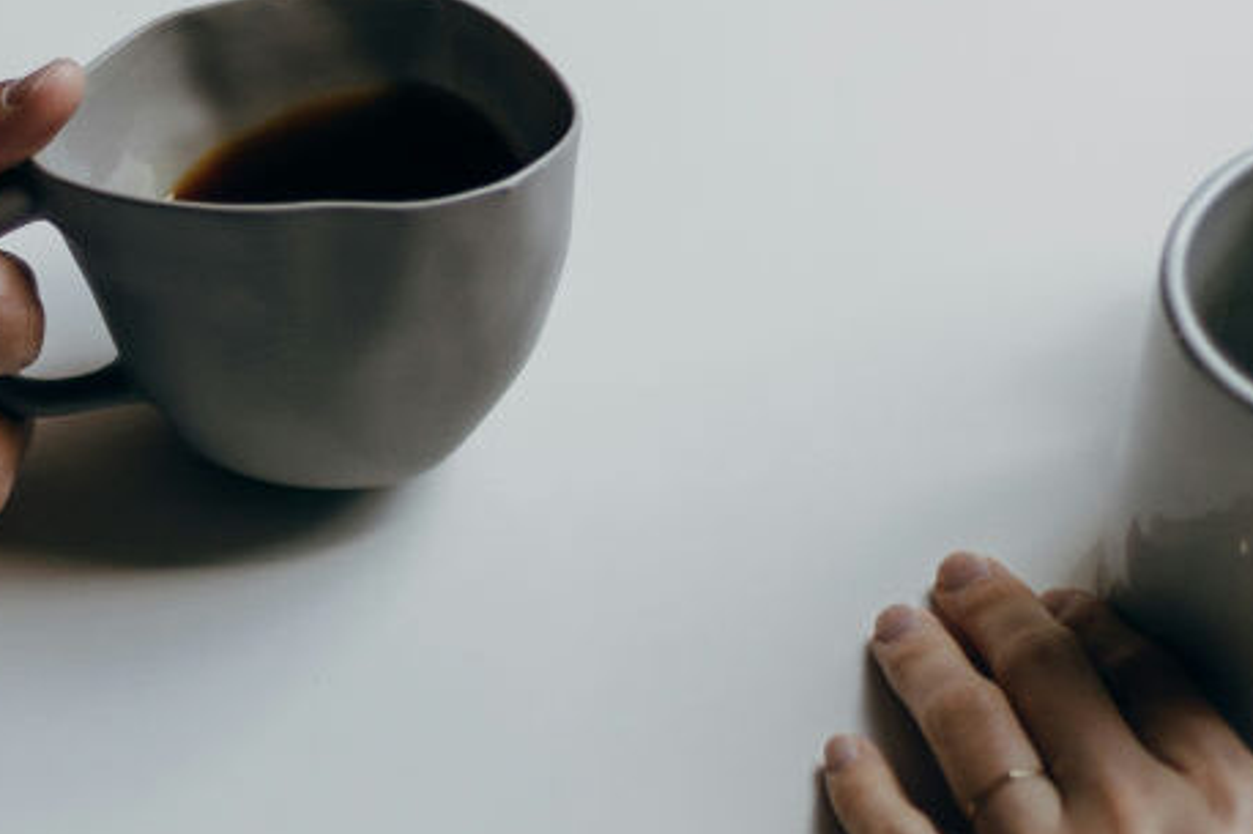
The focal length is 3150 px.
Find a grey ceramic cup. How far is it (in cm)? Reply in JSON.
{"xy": [296, 274], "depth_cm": 60.1}
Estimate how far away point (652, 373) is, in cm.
68.4
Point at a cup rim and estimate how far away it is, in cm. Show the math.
Pixel: (329, 203)
Edges: (56, 132), (570, 94)
Size in pixels = √((570 - 56)² + (132 - 94)²) = 515 px
Physical size ≈ 9.8 cm
Depth = focal length × physical size / size in pixels = 3150 × 9.8 / 515 = 59.9 cm
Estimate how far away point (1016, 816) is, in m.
0.589
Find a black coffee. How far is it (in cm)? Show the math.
Pixel: (357, 151)
Edges: (176, 181), (502, 135)
Size in pixels = √((502 - 176)² + (181 - 135)²) = 329 px
Physical size ≈ 6.9 cm
Depth = focal length × physical size / size in pixels = 3150 × 6.9 / 329 = 66.1 cm
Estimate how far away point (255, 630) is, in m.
0.648
